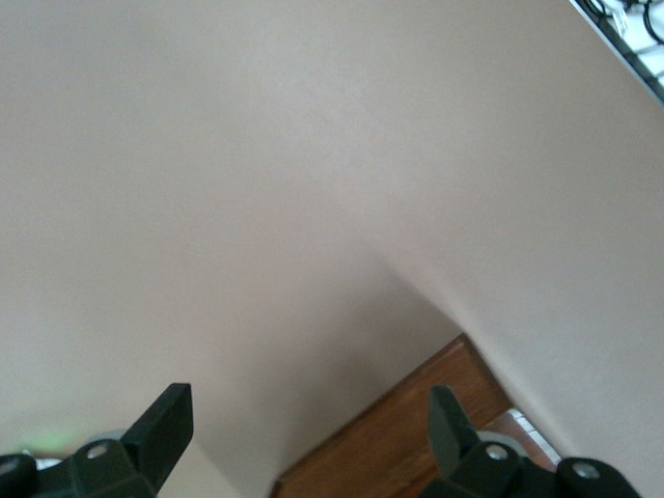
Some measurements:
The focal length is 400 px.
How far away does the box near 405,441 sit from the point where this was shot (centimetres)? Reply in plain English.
The box near 405,441 is at a depth of 40.2 centimetres.
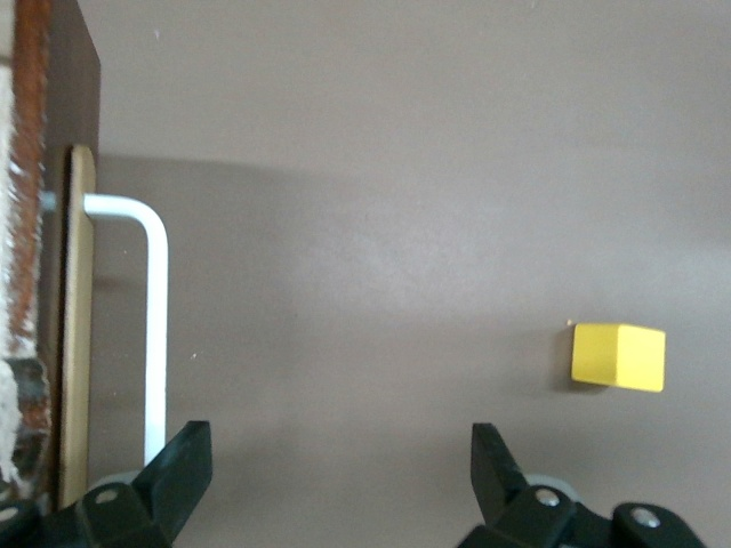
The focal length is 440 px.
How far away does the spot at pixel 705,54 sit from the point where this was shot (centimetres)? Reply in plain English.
The spot at pixel 705,54 is at a depth of 47.2 centimetres.
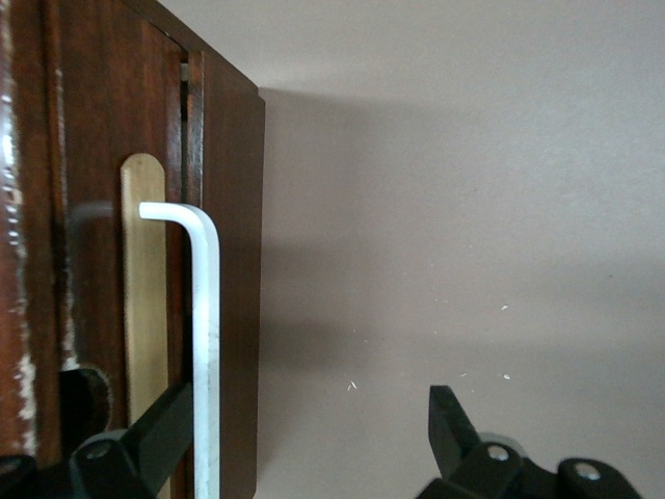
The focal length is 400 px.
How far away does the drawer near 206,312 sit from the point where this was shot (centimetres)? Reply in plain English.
The drawer near 206,312 is at a depth of 16.7 centimetres.
